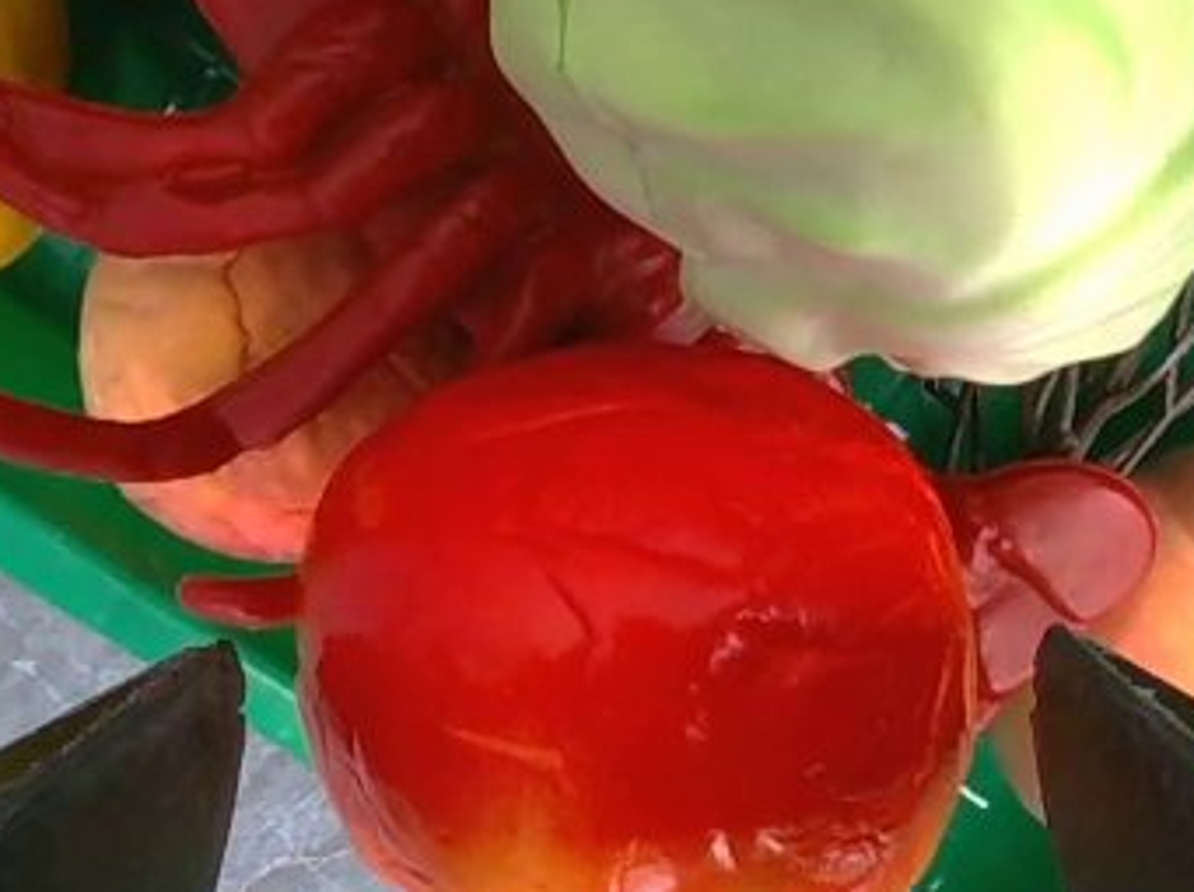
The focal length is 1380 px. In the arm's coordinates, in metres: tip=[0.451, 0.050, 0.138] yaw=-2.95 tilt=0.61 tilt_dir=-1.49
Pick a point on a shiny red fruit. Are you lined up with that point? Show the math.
Shiny red fruit: at (635, 655)
Spot straight below the gripper: (635, 670)
Gap right in the picture ≈ -0.001 m
Gap up in the picture ≈ 0.008 m
Picture right, in the arm's axes = (cos(yaw), sin(yaw)) = (cos(-2.95), sin(-2.95)) = (-0.982, -0.190)
Picture up, in the arm's axes = (-sin(yaw), cos(yaw)) = (0.190, -0.982)
Move = gap right × picture right + gap up × picture up = -0.001 × (-0.982, -0.190) + 0.008 × (0.190, -0.982) = (0.003, -0.008) m
Goal = tip + move = (0.451, 0.050) + (0.003, -0.008) = (0.454, 0.042) m
Length of the move = √(0.003² + (-0.008)²) = 0.009 m
Lined up (within 0.02 m)? 0.009 < 0.02, so yes
